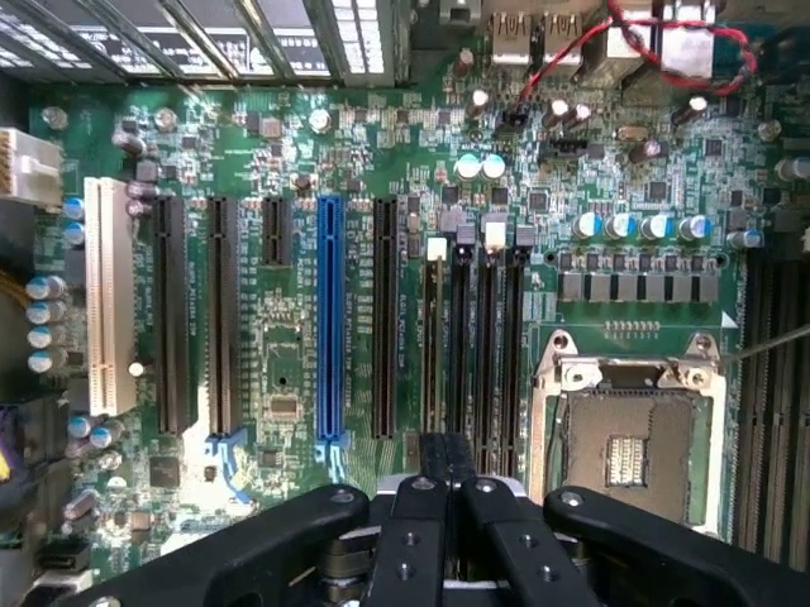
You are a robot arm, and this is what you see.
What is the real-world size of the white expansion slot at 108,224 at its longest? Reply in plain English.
Best guess, 86 mm.
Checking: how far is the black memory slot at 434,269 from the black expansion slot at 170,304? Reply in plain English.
Estimated: 101 mm.
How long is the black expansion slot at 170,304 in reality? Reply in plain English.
It comes to about 89 mm.
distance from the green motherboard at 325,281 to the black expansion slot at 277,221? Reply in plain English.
It comes to 28 mm.
